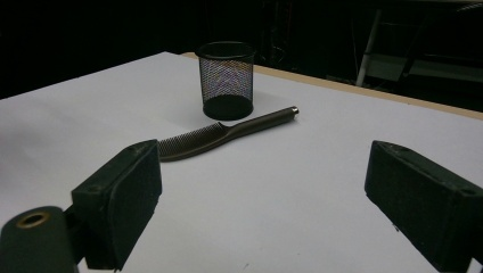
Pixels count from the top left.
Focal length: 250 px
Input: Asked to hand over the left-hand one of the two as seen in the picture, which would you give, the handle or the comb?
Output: the comb
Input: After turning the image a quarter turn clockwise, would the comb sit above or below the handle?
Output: above
